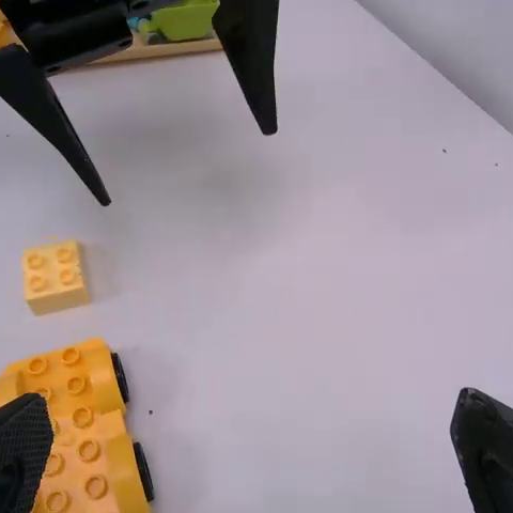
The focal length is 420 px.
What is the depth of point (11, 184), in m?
0.304
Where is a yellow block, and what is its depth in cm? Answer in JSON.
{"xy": [55, 283], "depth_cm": 23.9}
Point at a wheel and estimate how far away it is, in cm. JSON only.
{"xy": [142, 465], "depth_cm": 19.4}
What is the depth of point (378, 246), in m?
0.306
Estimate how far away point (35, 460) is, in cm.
8.9
